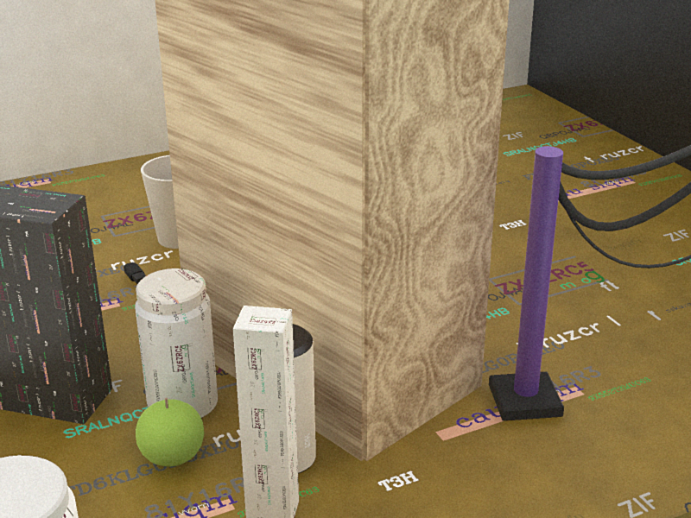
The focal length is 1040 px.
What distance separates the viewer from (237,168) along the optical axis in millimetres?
927

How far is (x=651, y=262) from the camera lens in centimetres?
126.4

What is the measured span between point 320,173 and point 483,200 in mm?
169

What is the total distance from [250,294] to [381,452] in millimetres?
191

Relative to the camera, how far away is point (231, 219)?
96.4cm

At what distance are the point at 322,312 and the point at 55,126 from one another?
0.731 metres

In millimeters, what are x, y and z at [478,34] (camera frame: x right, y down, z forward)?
(108, -183, 844)

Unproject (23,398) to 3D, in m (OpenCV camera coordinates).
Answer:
(-0.309, 0.134, 1.000)

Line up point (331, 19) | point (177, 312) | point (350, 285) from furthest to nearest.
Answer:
point (177, 312), point (350, 285), point (331, 19)

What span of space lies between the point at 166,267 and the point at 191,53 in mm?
403

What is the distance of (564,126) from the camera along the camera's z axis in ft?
5.409

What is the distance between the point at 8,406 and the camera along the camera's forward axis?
3.317 ft

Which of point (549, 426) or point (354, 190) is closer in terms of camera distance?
point (354, 190)

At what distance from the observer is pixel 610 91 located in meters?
1.620

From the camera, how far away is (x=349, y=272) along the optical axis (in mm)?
862

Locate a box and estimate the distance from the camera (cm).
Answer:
(267, 411), 81.5 cm

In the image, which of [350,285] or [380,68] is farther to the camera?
[350,285]

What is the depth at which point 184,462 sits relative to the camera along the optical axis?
0.930 metres
